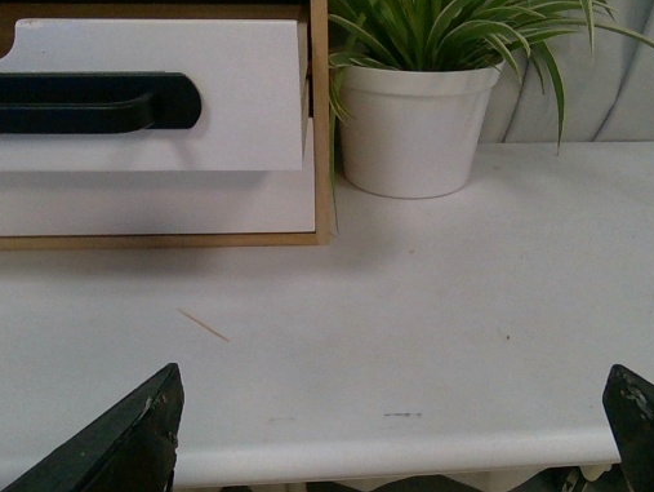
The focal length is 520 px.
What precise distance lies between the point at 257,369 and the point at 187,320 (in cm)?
7.6

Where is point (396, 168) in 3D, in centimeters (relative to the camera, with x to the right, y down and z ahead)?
(7.3, -8.0, 53.6)

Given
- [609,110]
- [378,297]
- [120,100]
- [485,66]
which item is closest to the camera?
[120,100]

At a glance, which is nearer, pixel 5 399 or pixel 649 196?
pixel 5 399

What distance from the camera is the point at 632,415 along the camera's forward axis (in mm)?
89

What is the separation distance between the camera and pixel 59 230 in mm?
449

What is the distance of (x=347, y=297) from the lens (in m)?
0.398

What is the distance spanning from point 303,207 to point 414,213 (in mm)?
138

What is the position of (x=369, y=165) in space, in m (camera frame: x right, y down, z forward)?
(0.045, -0.084, 0.546)

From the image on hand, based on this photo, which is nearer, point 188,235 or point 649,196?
point 188,235

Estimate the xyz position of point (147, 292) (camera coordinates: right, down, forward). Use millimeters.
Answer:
(-140, 37, 405)

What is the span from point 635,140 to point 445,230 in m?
0.409

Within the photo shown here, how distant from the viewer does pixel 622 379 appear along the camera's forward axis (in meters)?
0.093

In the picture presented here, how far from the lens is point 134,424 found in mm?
80

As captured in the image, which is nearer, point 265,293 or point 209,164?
point 209,164

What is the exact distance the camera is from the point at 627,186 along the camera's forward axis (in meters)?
0.581

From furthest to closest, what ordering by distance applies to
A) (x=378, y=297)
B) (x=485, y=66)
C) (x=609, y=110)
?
(x=609, y=110), (x=485, y=66), (x=378, y=297)

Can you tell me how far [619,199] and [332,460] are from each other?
0.453 metres

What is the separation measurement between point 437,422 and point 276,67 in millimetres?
215

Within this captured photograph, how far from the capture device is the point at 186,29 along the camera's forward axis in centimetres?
26.6

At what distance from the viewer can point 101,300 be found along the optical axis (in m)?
0.398

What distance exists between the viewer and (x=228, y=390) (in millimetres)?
313

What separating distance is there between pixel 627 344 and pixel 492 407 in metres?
0.123
